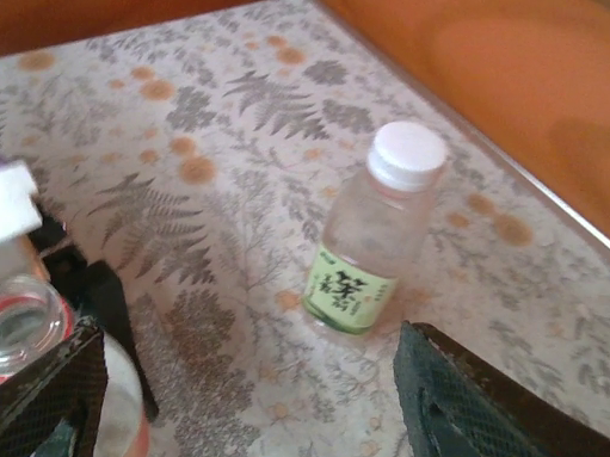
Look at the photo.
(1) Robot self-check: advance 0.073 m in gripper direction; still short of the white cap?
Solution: Yes
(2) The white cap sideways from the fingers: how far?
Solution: 0.083 m to the right
